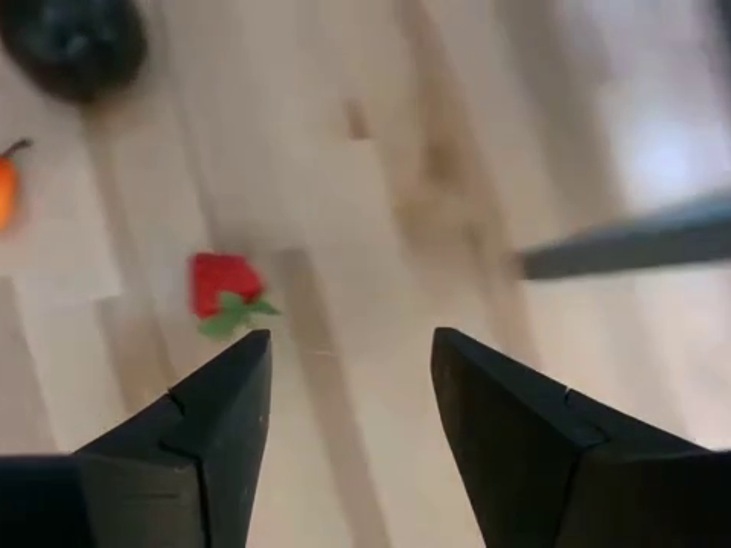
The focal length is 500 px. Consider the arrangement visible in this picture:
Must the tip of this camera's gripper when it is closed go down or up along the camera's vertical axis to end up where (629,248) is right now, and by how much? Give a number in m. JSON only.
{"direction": "up", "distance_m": 0.028}

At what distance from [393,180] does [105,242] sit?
139 millimetres

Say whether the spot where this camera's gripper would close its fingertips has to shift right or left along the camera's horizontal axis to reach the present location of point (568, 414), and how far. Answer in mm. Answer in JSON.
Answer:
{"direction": "right", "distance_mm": 28}

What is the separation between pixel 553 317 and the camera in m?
0.269

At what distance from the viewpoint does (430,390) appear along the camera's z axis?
247 mm

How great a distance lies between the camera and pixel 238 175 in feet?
0.747

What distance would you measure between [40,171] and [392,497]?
0.721ft

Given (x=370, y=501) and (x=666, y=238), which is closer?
(x=666, y=238)

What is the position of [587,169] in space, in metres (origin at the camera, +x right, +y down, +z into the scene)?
(0.119, -0.057, 0.280)

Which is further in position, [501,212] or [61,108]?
[501,212]

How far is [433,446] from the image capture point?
245 millimetres

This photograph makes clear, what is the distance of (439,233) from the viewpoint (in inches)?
10.00

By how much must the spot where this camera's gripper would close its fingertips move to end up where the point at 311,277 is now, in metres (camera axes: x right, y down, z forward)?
(-0.025, -0.016, 0.124)

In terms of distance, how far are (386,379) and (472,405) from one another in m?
0.157

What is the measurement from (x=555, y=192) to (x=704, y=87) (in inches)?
4.75

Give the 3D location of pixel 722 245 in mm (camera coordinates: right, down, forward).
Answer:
(108, -9, 160)

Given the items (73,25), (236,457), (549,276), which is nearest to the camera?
(236,457)

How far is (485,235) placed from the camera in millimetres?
261

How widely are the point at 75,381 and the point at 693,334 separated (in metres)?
0.320

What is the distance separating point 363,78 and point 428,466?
19.4 centimetres

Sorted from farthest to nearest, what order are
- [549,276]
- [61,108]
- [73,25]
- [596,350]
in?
1. [596,350]
2. [549,276]
3. [61,108]
4. [73,25]

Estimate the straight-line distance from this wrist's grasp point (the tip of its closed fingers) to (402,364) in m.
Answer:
0.138

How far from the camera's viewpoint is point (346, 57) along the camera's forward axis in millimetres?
247

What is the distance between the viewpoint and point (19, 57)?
174 mm

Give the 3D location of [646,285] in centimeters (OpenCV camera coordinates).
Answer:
(15.3, 0.6, 28.6)

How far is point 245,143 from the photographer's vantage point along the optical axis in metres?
0.230

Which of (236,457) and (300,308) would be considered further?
(300,308)
